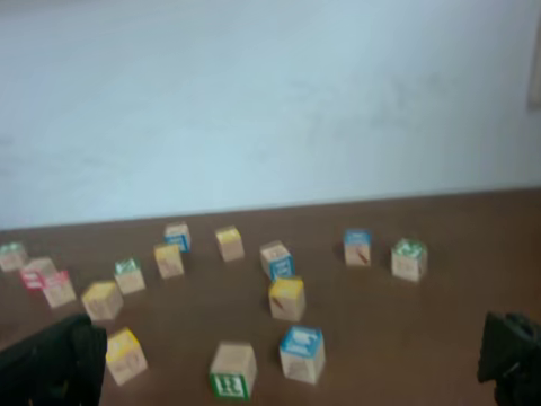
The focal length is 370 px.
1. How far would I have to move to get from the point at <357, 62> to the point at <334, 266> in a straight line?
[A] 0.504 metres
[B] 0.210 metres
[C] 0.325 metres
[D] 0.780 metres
C
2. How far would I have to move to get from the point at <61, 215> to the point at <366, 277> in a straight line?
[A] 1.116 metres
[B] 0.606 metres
B
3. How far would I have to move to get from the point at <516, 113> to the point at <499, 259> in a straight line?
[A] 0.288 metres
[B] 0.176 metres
A
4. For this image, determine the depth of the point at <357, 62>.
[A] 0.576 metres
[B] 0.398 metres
A
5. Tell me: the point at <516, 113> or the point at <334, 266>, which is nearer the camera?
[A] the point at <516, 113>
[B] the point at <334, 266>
B
